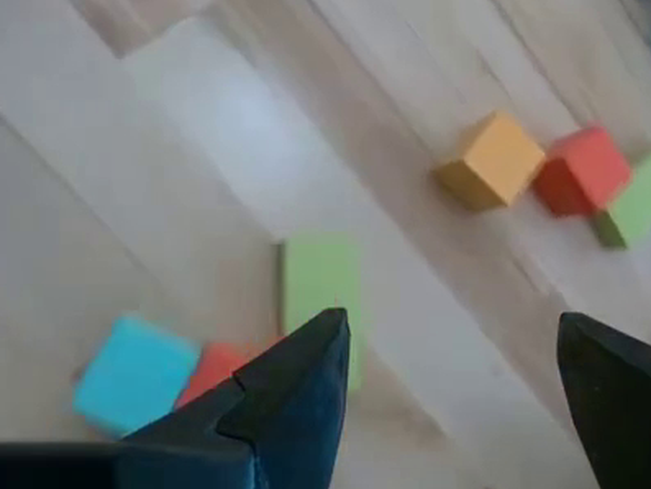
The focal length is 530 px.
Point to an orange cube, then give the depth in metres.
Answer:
(494,159), 0.213 metres

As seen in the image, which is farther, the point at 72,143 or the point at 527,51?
the point at 527,51

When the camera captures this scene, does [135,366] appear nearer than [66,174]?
Yes

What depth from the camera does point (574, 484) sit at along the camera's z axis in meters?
0.240

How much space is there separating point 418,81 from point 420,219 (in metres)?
0.064

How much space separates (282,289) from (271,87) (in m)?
0.085

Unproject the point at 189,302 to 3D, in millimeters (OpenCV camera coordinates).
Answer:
(-52, 23, 217)

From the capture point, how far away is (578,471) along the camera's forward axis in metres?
0.241

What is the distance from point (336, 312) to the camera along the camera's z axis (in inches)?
4.17

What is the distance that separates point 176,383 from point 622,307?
212 millimetres

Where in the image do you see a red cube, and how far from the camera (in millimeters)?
(581, 171), 219 millimeters

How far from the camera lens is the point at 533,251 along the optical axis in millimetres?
245

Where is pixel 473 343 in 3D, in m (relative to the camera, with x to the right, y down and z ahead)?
(0.068, 0.046, 0.236)

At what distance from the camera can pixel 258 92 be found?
22.8 cm

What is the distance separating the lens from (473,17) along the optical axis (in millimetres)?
248

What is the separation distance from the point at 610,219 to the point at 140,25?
224 millimetres

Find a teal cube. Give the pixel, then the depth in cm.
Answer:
[127,373], 18.3 cm

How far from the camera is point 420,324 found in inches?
9.17

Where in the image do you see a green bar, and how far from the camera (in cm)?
[318, 291], 21.9 cm

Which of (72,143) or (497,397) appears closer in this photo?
(72,143)

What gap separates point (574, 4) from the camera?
0.259 meters
